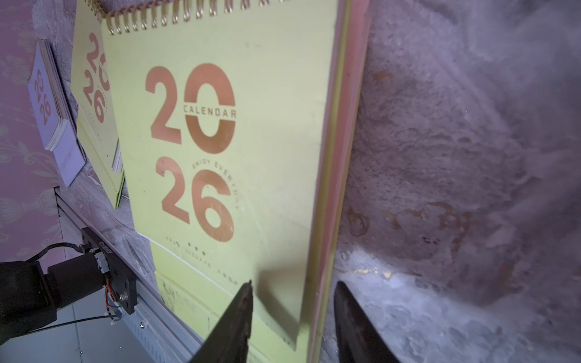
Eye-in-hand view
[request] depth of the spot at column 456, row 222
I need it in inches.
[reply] Roughly 3.8 in.
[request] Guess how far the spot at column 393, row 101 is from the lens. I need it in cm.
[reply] Looks like 10.2 cm.
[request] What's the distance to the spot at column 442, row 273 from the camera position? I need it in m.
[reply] Depth: 0.102 m.
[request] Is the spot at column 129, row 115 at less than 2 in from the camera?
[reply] nope
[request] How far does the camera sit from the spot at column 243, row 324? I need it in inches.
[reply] Roughly 3.2 in.
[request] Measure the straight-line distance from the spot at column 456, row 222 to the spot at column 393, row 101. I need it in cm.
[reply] About 6.2 cm, straight-line.
